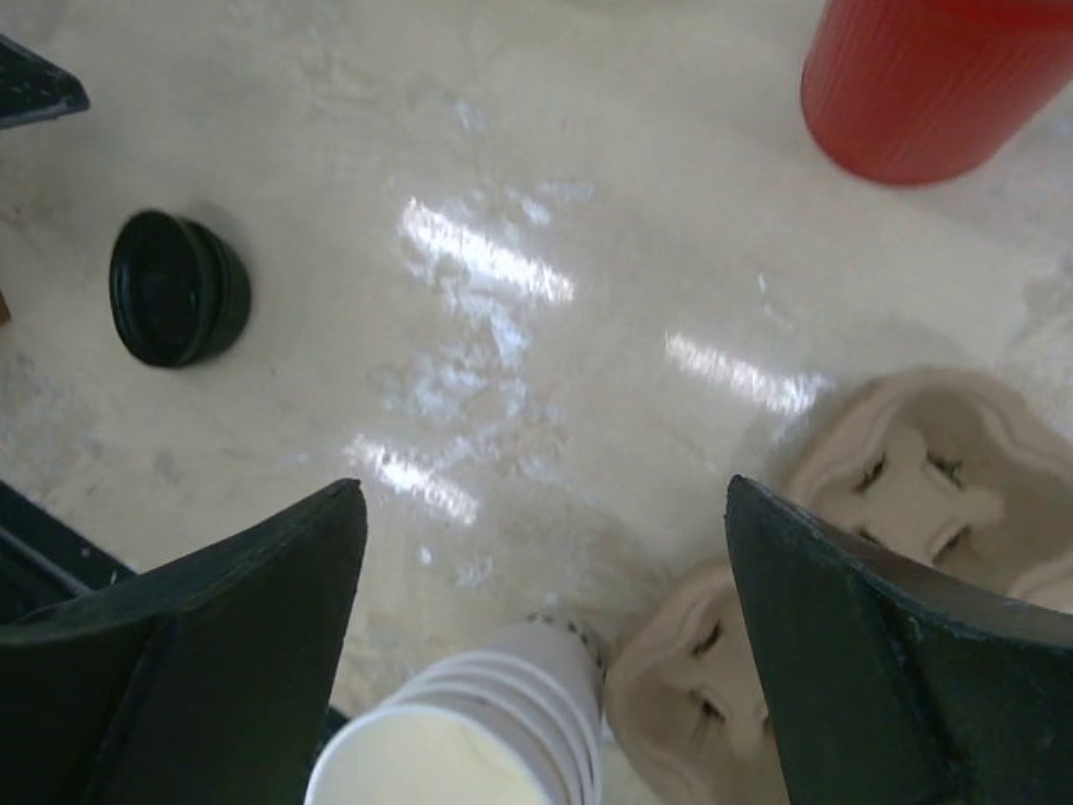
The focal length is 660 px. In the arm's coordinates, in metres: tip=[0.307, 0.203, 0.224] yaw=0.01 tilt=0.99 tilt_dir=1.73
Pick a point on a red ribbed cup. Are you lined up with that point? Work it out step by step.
Red ribbed cup: at (917, 88)
Where the gripper would land if lowered straight down: (635, 484)
Error right in the picture ~ 0.118 m
Error up in the picture ~ 0.148 m
Picture right, in the arm's axes = (cos(yaw), sin(yaw)) = (cos(0.01), sin(0.01)) = (1.000, 0.010)
Picture up, in the arm's axes = (-sin(yaw), cos(yaw)) = (-0.010, 1.000)
Move = error right * picture right + error up * picture up = 0.118 * (1.000, 0.010) + 0.148 * (-0.010, 1.000) = (0.117, 0.149) m
Goal = tip + move = (0.307, 0.203) + (0.117, 0.149) = (0.424, 0.352) m
Length of the move = sqrt(0.117**2 + 0.149**2) = 0.189 m
Lined up (within 0.02 m)? 0.189 >= 0.02, so no
